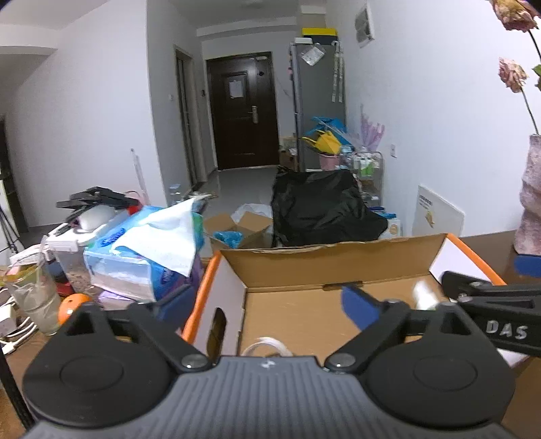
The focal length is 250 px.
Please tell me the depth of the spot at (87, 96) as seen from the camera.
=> 196.1 cm.
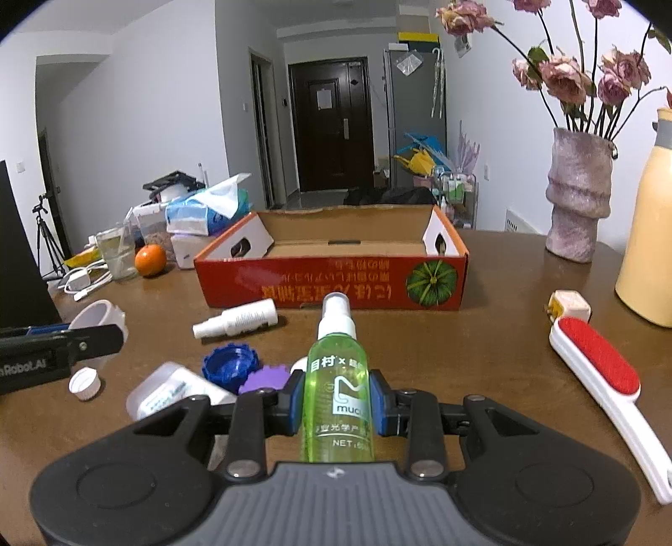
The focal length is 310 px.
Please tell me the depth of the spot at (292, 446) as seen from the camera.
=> 21.7 cm.
